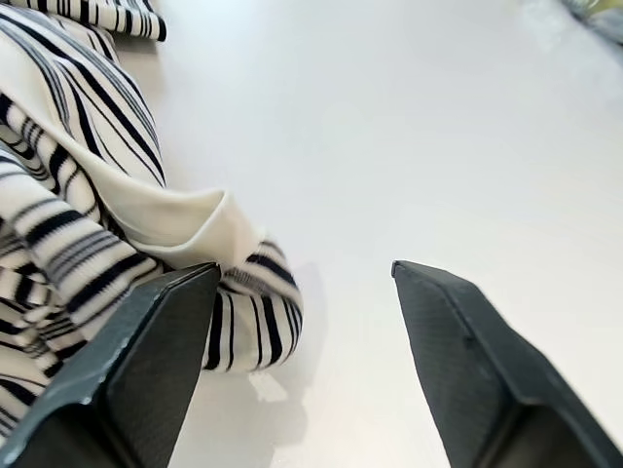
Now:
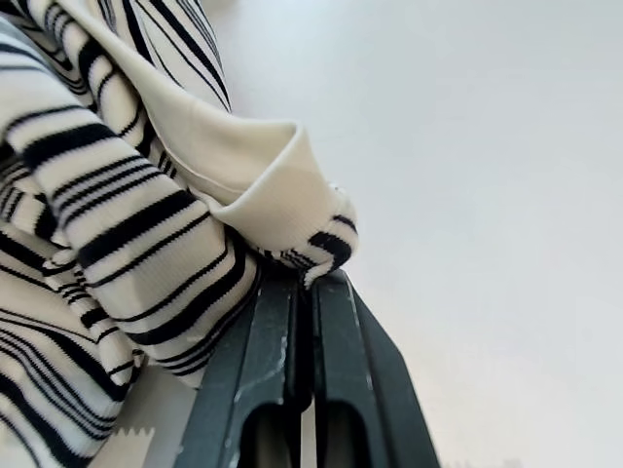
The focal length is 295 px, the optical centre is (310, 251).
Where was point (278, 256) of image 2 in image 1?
moved
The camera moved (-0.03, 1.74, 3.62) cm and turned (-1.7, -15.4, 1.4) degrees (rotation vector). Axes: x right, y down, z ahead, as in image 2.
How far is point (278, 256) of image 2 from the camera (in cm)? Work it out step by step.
In image 1: it moved, so can't triangulate
Depth ~ 7.5 cm
